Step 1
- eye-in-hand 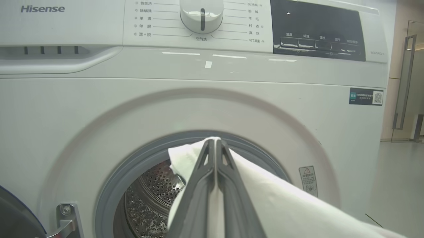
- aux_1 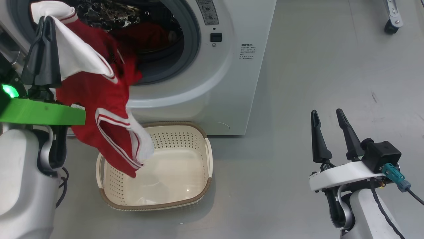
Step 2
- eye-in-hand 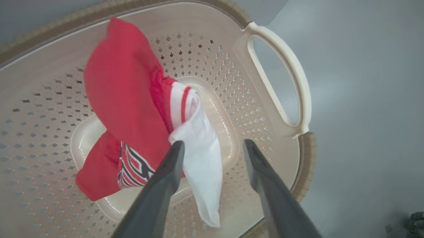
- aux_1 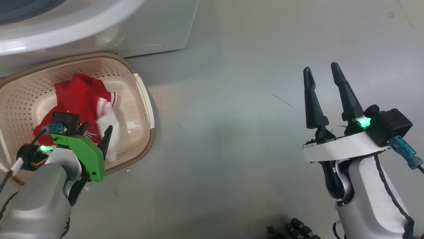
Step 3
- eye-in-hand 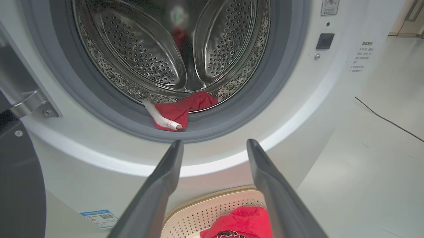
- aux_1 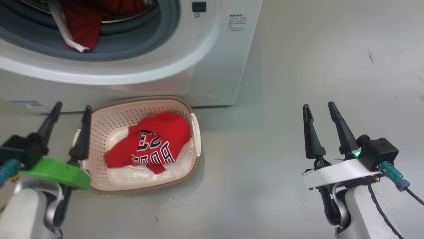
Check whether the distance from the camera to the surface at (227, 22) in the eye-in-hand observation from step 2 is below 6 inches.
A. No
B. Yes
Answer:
B
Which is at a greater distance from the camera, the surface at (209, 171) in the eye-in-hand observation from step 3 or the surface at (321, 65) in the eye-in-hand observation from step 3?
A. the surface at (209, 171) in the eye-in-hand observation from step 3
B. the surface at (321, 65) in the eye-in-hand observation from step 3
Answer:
A
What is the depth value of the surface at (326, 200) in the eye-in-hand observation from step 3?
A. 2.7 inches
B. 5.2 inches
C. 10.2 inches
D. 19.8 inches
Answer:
D
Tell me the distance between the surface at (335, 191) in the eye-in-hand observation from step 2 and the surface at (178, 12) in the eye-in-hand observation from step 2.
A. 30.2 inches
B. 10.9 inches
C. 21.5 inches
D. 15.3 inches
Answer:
D
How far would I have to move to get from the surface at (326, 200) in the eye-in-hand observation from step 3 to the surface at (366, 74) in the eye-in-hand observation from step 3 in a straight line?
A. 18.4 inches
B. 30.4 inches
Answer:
A
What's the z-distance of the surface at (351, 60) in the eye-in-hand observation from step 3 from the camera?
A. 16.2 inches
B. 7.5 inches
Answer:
B
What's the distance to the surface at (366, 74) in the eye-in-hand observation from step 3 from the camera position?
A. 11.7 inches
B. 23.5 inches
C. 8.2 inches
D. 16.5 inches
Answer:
C
